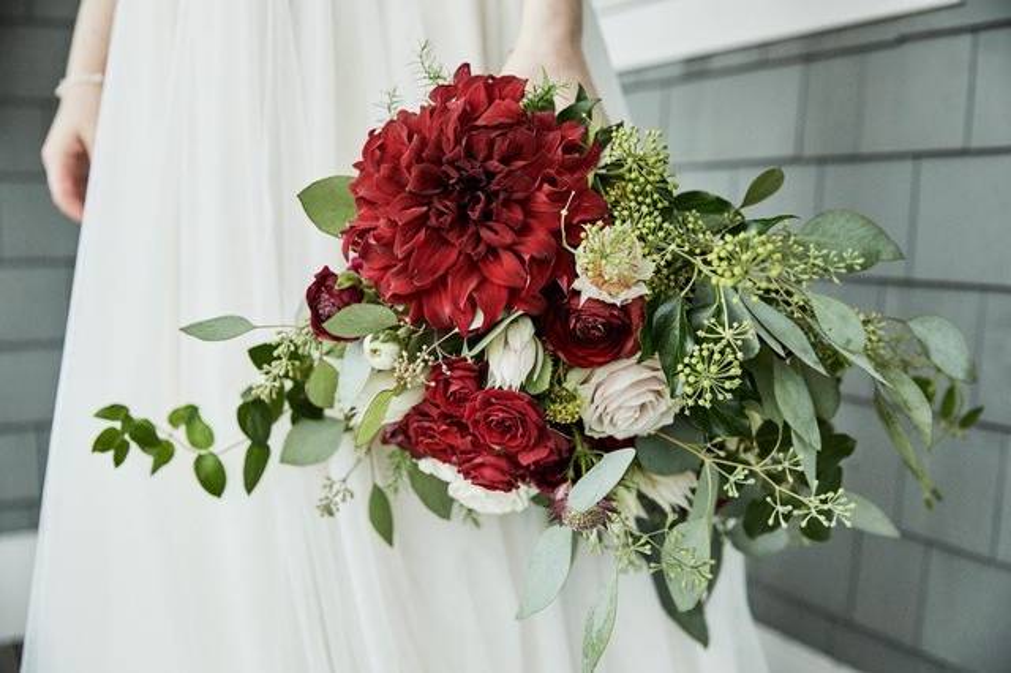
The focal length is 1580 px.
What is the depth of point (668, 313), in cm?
96.0
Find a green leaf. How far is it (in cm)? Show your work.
Location: (798, 414)
Edge pixels: (781, 360), (812, 485)
Apparent span = √((812 - 781)² + (485 - 360)²) = 129 px
True span ≈ 8.1 cm
Distance = focal length × true span / apparent span = 1580 × 8.1 / 129 = 99.2 cm
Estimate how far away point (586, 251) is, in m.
0.930
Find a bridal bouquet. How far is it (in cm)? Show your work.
Location: (575, 349)
Edge pixels: (184, 330), (973, 413)
Apparent span = √((973 - 184)² + (413 - 330)²) = 793 px
True span ≈ 49.6 cm
Distance = focal length × true span / apparent span = 1580 × 49.6 / 793 = 98.8 cm
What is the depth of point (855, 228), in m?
1.037
